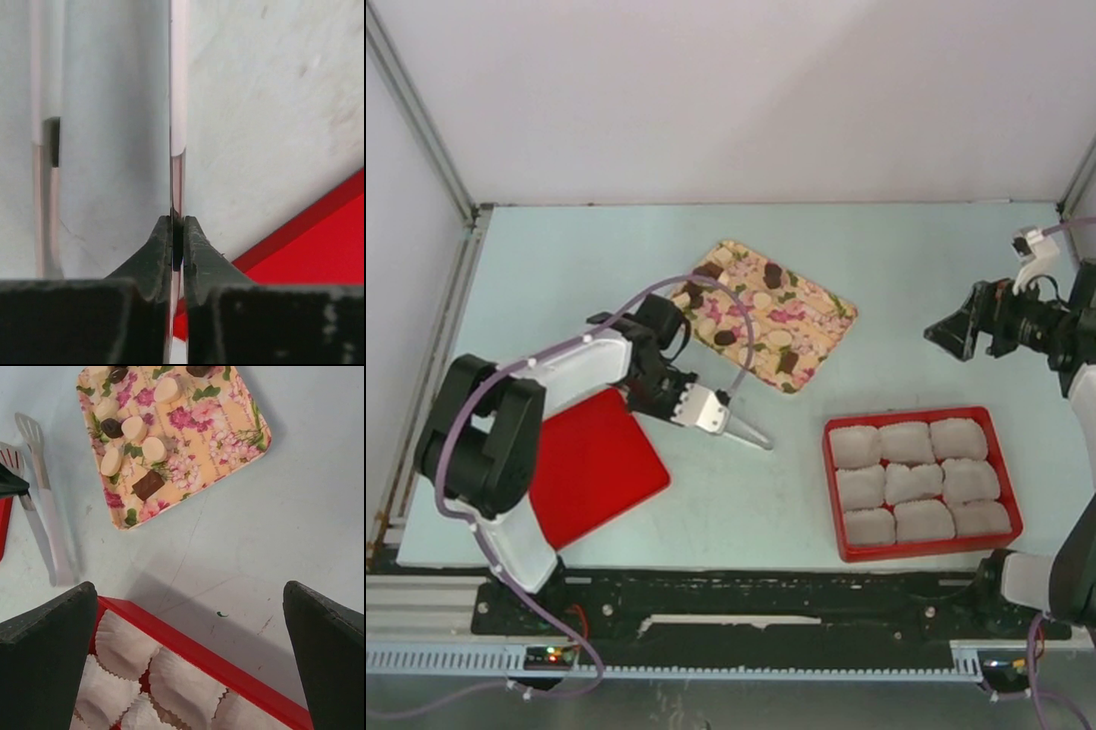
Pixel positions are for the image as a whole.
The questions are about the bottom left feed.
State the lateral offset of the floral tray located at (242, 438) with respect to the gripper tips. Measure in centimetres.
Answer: 6.1 centimetres to the right
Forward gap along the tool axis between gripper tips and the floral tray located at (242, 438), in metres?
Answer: 0.253 metres
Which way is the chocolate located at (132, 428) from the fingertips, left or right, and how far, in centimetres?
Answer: 7.3 centimetres to the left
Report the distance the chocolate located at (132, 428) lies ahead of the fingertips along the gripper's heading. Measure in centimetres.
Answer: 30.7 centimetres
